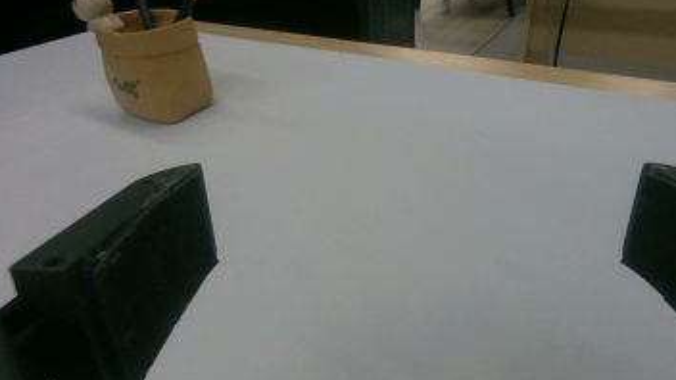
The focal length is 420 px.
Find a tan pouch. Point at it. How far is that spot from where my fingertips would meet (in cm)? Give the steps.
Where the fingertips would meet: pixel (422, 212), depth ≈ 11.2 cm
Tan pouch: pixel (156, 71), depth ≈ 32.7 cm
Forward = object depth - fingertip depth = 32.7 - 11.2 = 21.5 cm
Right of the fingertips ≈ -19.2 cm
Down from the fingertips ≈ -9.8 cm
Distance = √(forward² + right² + down²) = √(21.5² + (-19.2)² + (-9.8)²) = 30.4 cm
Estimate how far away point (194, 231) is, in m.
0.081
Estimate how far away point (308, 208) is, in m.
0.255
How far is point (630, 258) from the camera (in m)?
0.079
